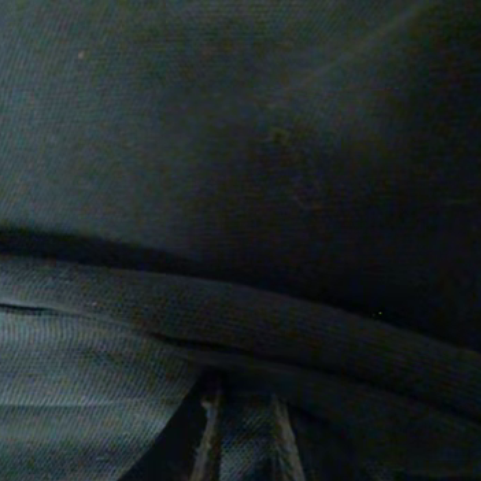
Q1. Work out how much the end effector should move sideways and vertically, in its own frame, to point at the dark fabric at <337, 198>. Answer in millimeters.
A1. right 18 mm, up 42 mm

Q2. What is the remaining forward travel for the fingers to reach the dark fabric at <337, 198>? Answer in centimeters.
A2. about 1.4 cm

